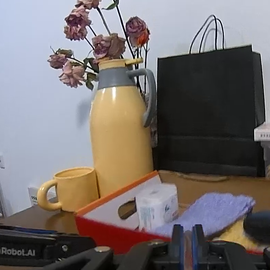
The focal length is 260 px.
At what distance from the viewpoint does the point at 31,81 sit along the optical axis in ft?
4.021

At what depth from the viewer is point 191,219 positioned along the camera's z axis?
31.0cm

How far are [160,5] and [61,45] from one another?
19.82 inches

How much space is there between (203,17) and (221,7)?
5.9 centimetres

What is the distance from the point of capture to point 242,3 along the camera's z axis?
0.579 meters

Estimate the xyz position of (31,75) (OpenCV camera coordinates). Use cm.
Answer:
(-53.8, -31.4, 122.0)

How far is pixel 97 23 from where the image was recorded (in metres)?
0.895

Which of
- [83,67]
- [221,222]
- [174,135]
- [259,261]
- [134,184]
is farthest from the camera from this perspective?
[83,67]

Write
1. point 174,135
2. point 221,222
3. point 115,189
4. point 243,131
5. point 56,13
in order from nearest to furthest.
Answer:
point 221,222
point 243,131
point 115,189
point 174,135
point 56,13

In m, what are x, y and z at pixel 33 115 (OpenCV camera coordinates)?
(-0.523, -0.112, 1.237)

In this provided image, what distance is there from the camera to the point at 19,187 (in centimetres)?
146.7

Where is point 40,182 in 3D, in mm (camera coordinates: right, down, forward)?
(-508, 230, 1278)

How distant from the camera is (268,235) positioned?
210mm

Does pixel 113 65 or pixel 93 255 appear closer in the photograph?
pixel 93 255

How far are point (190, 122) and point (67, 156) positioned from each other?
66.4 cm

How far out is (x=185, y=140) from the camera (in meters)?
0.607

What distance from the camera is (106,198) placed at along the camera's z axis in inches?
14.99

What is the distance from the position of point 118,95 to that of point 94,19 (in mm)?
512

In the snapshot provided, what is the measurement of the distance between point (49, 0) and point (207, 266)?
132.2cm

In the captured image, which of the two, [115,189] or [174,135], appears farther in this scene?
[174,135]

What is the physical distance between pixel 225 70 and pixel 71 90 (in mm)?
675

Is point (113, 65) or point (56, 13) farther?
point (56, 13)

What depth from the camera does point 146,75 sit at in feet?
1.749
